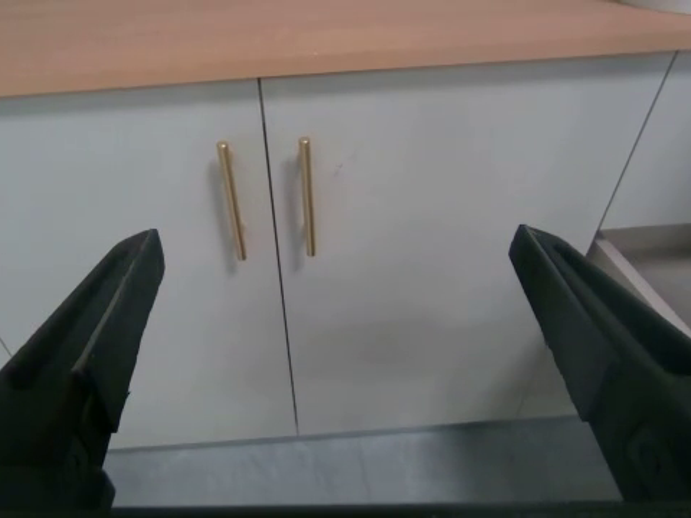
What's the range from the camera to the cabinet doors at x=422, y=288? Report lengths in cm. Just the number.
68.7
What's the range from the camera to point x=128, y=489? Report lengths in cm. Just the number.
83.4
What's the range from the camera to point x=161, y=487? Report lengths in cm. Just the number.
85.6
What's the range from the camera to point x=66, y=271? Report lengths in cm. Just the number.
58.9
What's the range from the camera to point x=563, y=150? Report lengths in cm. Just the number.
54.7
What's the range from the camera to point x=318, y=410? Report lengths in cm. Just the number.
89.2
